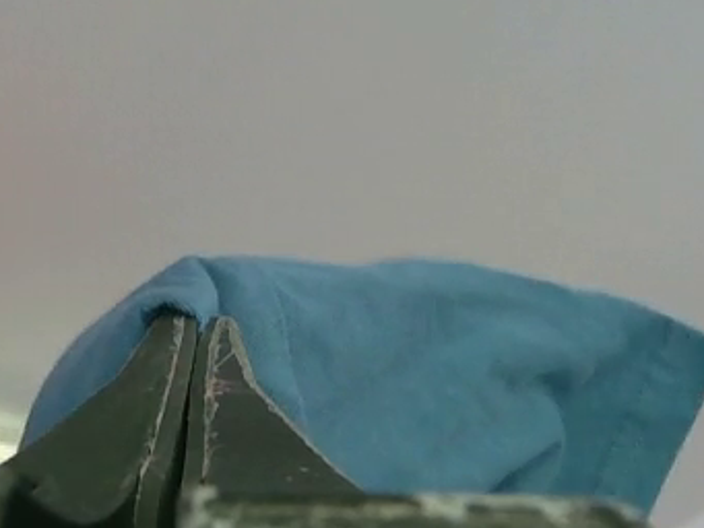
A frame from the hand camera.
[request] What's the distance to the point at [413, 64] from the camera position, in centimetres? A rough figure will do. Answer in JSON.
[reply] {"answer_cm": 51}
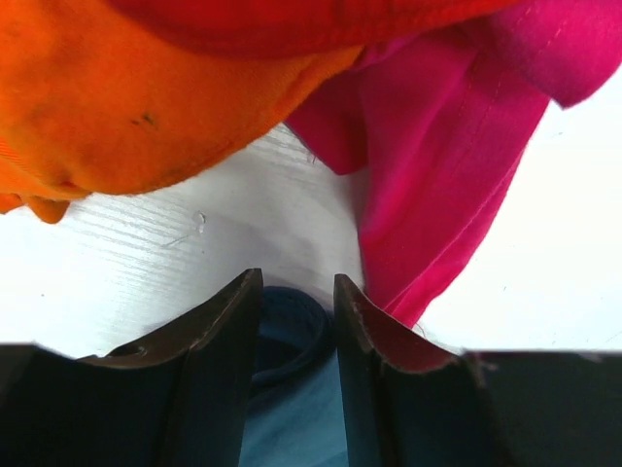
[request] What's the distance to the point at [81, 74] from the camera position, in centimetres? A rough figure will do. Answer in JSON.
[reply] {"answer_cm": 7}
